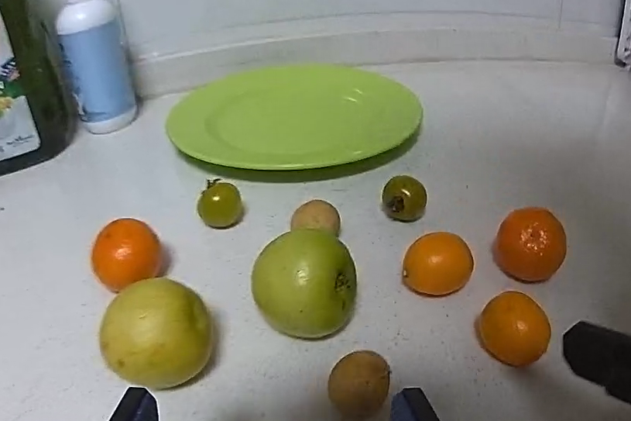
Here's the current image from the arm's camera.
- What's the distance between the green plate at pixel (x=276, y=117) and the green tomato at pixel (x=221, y=208)? I need it in metres. Roughly is fine. Return JSON.
- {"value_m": 0.16}
- What's the z-distance of the green tomato at pixel (x=221, y=208) from the camera? I need it in metres. Roughly is fine. Return JSON.
- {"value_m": 0.29}
- Can you tell how far the green plate at pixel (x=276, y=117) is from the camera? I need it in metres. Roughly is fine. Return JSON.
- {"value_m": 0.41}
